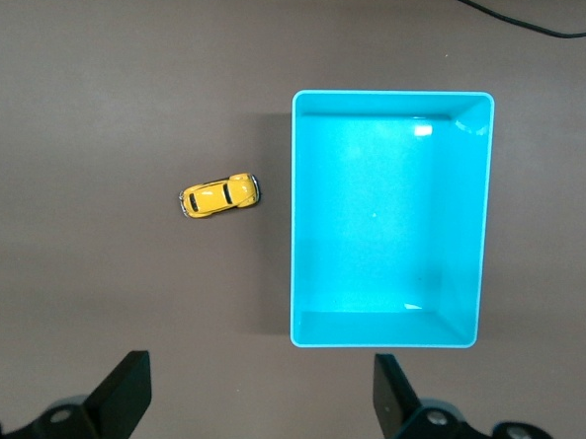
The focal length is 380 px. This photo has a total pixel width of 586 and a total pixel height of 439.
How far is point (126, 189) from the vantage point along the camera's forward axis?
56.4 centimetres

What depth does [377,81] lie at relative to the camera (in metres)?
0.544

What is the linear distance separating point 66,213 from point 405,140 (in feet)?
1.683

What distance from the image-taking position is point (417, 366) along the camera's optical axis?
59.7cm

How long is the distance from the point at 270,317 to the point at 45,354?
36.2 cm

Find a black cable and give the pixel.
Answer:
(527, 26)

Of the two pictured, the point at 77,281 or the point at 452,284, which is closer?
the point at 452,284

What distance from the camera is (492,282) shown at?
581 millimetres

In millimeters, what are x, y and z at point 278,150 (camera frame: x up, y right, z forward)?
(100, -22, 557)

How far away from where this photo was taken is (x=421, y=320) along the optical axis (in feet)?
1.799

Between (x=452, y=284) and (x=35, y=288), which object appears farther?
(x=35, y=288)

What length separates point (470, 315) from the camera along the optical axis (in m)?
0.471

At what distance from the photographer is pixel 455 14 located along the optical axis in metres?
0.533

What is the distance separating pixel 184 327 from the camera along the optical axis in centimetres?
59.0

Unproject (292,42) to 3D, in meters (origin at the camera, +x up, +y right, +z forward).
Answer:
(0.249, -0.001, 0.538)

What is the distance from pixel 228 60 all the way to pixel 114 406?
51.1 cm

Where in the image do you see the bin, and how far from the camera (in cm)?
[294, 212], 46.9 cm

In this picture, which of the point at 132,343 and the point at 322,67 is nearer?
the point at 322,67

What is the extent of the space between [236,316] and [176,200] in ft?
0.650
